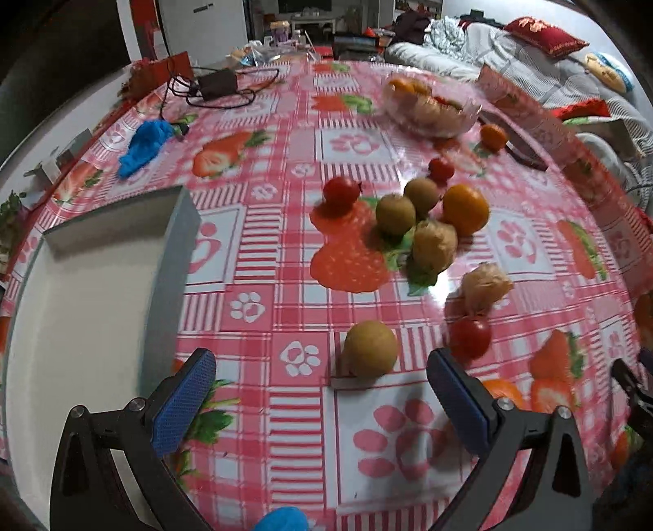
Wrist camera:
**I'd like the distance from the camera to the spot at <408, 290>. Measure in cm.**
about 13.7 cm

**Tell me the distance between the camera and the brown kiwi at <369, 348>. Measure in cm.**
about 10.1 cm

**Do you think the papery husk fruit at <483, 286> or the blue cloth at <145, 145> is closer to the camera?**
the papery husk fruit

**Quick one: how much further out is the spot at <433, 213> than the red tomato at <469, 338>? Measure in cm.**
about 6.1 cm

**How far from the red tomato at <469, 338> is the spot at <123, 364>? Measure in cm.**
about 19.5 cm

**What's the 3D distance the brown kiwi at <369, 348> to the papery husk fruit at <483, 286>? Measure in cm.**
about 7.2 cm

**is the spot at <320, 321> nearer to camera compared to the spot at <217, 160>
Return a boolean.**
true

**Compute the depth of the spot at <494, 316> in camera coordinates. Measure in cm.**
about 12.6 cm

